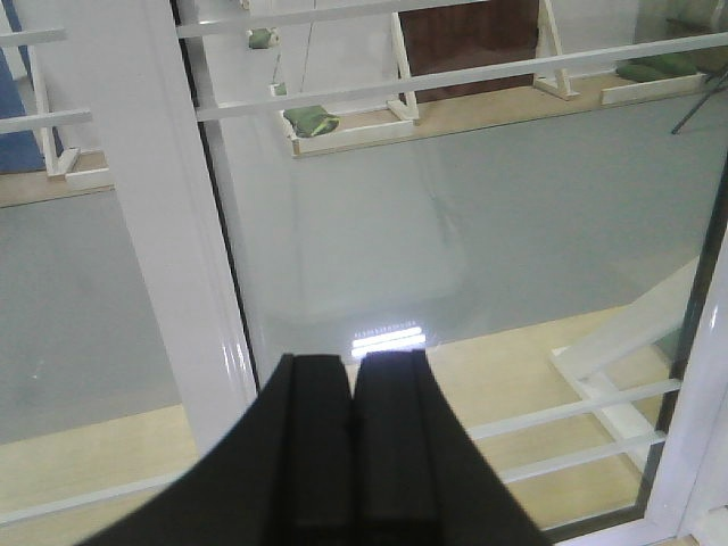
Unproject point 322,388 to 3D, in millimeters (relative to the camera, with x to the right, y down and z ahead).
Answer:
(-6, 25, 103)

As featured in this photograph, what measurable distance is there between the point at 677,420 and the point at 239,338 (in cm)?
65.1

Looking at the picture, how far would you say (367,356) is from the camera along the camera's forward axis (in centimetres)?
11.0

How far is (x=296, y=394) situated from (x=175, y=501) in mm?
32

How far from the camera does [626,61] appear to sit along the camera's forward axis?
538 mm

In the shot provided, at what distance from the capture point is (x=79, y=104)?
0.455 meters

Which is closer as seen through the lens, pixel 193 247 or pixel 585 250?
pixel 193 247

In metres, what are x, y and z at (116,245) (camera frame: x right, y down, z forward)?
(-0.220, -0.004, 0.524)

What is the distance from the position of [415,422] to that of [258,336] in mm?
529

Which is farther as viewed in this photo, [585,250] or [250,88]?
[585,250]

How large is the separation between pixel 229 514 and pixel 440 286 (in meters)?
0.576

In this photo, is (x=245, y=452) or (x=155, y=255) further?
(x=155, y=255)

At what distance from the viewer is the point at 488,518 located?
0.231 feet

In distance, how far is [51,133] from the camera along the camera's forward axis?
0.463 meters

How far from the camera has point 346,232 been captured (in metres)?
0.564

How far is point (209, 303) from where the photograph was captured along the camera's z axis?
55.1 cm

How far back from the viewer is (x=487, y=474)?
0.265 ft

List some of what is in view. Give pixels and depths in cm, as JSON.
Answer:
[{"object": "white stile", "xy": [149, 217], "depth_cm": 49.8}]
